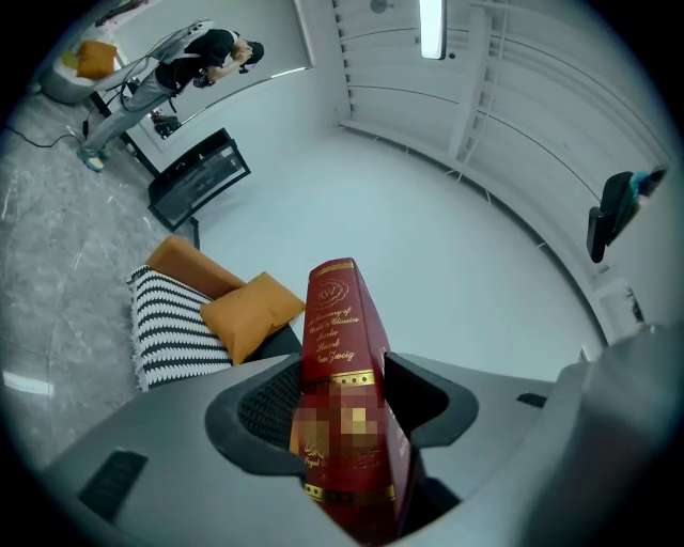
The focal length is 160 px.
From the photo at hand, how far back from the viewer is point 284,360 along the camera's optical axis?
0.316 ft

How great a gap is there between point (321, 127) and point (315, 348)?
2.87 m

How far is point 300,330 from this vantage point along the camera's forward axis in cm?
94.3

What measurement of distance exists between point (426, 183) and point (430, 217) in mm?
463

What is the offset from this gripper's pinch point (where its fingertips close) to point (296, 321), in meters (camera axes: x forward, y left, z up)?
(0.859, 0.294, -0.231)

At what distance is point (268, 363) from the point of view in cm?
9.0

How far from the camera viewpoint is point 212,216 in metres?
1.59

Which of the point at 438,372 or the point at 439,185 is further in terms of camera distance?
the point at 439,185

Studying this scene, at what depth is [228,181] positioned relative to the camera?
1251mm

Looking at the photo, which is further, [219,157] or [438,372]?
[219,157]

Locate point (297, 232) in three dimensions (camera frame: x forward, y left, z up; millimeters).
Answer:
(1264, 364, 352)

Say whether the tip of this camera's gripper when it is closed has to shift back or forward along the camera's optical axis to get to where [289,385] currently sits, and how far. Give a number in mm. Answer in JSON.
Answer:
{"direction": "back", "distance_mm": 21}

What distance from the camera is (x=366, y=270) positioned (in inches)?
41.42

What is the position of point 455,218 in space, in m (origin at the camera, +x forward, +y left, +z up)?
(1.132, -0.932, 0.471)

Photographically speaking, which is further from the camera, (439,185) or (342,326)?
(439,185)

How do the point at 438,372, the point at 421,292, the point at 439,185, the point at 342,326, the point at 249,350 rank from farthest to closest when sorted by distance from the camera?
the point at 439,185 → the point at 421,292 → the point at 249,350 → the point at 342,326 → the point at 438,372

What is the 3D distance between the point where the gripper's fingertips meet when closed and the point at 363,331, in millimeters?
18

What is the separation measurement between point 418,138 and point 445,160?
44.2 centimetres

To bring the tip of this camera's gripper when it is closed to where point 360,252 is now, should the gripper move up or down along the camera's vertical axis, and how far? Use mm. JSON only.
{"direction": "up", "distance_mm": 213}

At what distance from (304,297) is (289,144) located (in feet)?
7.12

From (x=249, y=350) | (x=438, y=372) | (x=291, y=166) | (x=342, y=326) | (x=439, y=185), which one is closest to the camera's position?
(x=438, y=372)

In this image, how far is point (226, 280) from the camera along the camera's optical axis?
0.82 meters

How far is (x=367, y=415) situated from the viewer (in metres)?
0.08

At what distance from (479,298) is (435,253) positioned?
426 millimetres

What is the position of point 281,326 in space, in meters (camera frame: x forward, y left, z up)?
(0.851, 0.340, -0.285)

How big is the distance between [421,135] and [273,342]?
2.33m

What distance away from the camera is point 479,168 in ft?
3.54
